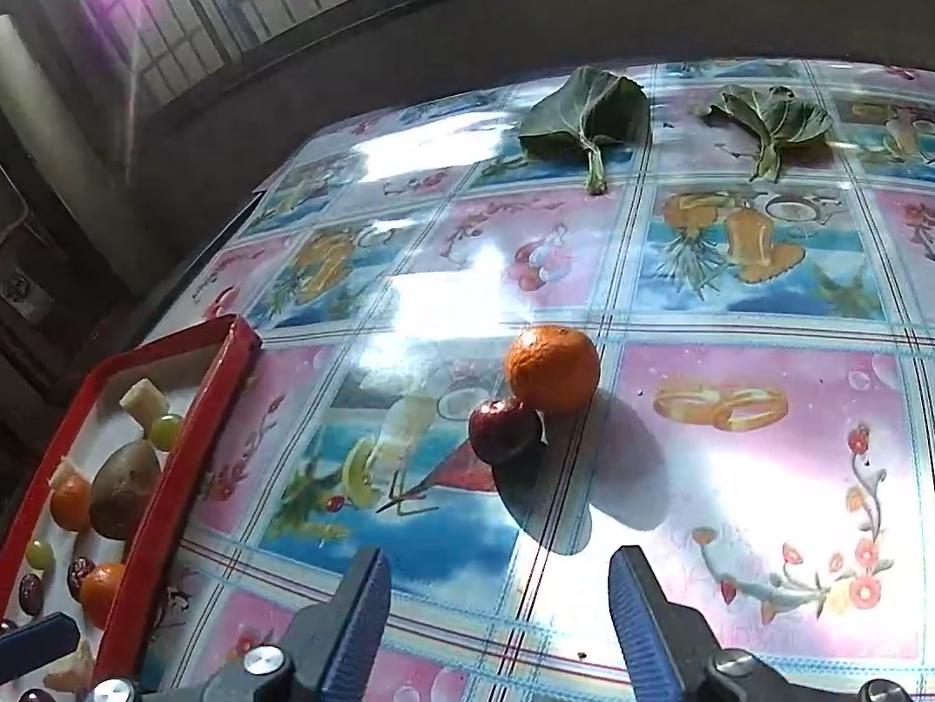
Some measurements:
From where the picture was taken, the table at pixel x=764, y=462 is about 0.176 m away.
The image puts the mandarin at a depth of 0.197 m.
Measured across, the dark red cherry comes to 0.028 m.
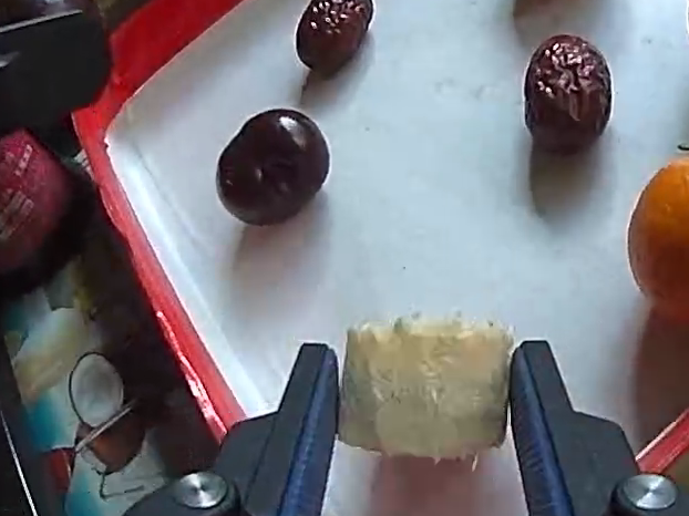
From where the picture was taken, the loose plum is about 0.164 m away.
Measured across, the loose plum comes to 0.025 m.
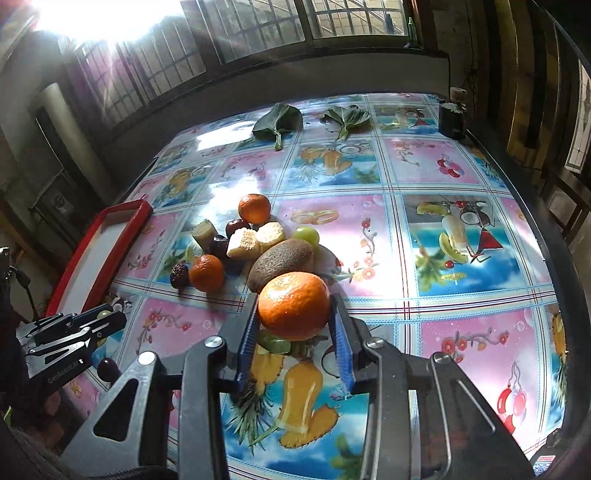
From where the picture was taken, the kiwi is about 0.171 m away.
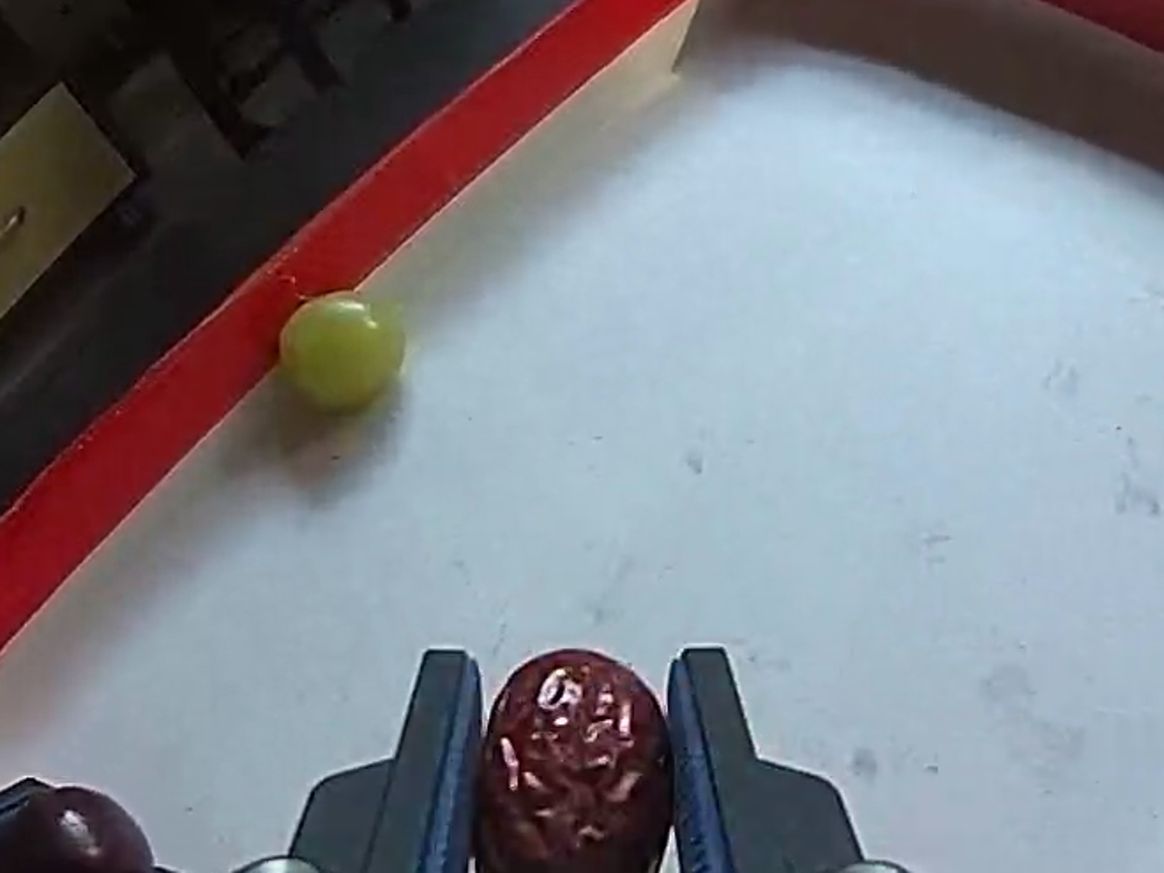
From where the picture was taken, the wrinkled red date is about 0.104 m away.
